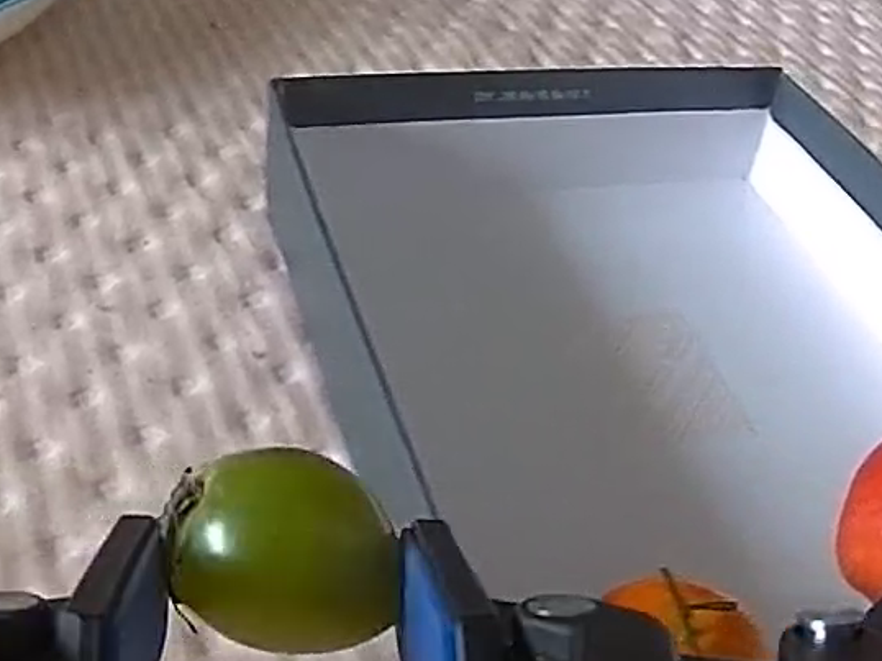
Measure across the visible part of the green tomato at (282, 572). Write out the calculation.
Actual size: about 2.6 cm
Edge pixels: (273, 446), (289, 652)
Size in the image = sqrt((289 - 273)^2 + (652 - 446)^2) = 207 px
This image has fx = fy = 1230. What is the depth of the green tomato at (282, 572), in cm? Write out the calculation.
Depth = focal length * actual size / size in the image = 1230 * 2.6 / 207 = 15.4 cm
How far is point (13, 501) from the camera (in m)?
0.262
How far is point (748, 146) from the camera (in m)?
0.382
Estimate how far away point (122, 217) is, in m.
0.352
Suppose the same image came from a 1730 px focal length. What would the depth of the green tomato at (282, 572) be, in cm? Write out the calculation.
Depth = focal length * actual size / size in the image = 1730 * 2.6 / 207 = 21.7 cm
